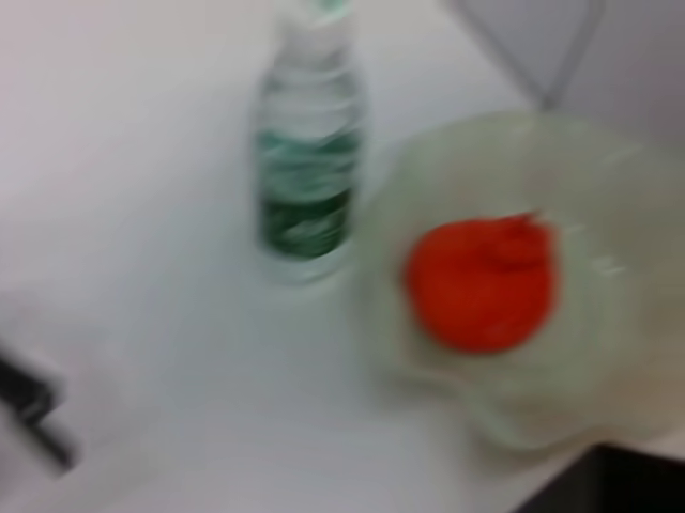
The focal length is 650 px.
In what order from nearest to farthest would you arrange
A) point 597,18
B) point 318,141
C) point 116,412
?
point 318,141, point 116,412, point 597,18

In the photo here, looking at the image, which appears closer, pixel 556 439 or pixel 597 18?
pixel 556 439

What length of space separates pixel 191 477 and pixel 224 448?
0.021 m

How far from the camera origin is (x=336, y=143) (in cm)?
31.2

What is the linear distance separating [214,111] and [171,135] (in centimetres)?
3.7

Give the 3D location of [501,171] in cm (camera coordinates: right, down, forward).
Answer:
(9.8, -5.6, 41.7)

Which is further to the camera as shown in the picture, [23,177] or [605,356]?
[23,177]

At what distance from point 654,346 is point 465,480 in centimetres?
13.2

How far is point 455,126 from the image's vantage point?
0.398m

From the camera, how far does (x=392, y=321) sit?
0.343 metres

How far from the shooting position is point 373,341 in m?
0.382

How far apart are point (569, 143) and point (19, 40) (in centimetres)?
41.4

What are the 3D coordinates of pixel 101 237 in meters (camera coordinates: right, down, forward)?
(-0.156, -0.013, 0.410)

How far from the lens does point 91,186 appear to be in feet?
1.412

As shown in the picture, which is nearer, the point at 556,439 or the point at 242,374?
the point at 556,439

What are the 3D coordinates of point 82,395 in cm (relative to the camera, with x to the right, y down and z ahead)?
(-14.4, 7.5, 35.4)

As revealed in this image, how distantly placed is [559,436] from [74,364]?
260 mm

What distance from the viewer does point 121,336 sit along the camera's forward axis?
1.227 feet

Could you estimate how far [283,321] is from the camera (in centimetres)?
38.5

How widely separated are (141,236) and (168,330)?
0.071 meters

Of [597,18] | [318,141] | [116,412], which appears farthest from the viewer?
[597,18]

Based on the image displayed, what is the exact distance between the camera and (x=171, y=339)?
0.375m

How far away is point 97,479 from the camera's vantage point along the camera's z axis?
0.331 meters
